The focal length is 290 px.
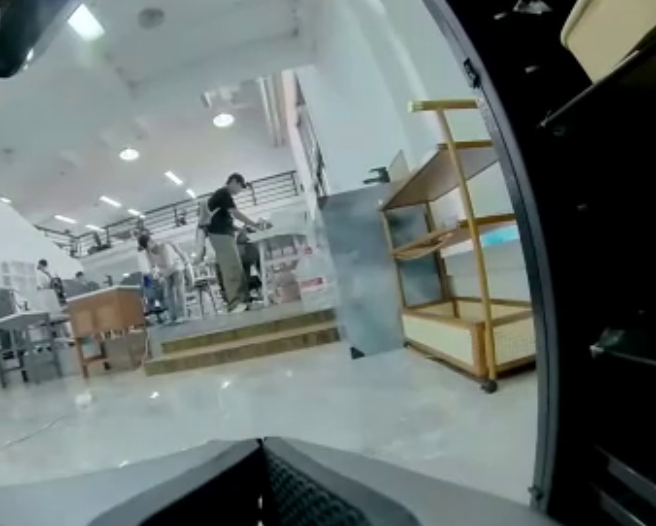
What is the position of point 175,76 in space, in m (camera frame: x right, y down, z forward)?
(-1.441, -1.945, 2.499)

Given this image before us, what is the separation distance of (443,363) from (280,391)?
0.62 m

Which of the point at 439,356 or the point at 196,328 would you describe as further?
the point at 196,328

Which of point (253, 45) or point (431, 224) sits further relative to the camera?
point (253, 45)

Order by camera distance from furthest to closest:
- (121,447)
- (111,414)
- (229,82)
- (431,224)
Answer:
(229,82) > (431,224) > (111,414) > (121,447)

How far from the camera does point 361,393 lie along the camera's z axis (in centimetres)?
91.2

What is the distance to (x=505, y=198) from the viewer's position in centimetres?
116.8

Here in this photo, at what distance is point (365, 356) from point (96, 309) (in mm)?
2230

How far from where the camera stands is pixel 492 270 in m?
1.09

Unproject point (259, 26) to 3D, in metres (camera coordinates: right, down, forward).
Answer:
(-0.535, -2.234, 2.349)

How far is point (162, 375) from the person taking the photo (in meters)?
1.69

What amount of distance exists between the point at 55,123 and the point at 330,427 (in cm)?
388.8

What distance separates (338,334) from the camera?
184.2 cm

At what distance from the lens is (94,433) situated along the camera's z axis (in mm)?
752

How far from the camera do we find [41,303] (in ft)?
8.97

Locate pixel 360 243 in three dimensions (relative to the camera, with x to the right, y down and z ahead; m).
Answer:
(0.151, -0.092, 1.408)

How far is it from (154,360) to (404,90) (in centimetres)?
232.3

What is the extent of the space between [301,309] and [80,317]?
6.443ft

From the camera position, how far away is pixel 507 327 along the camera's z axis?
755 millimetres

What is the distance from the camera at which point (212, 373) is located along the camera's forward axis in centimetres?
153.6

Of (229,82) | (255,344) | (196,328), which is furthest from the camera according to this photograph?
(229,82)

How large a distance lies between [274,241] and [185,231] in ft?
9.48

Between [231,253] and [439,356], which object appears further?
[231,253]
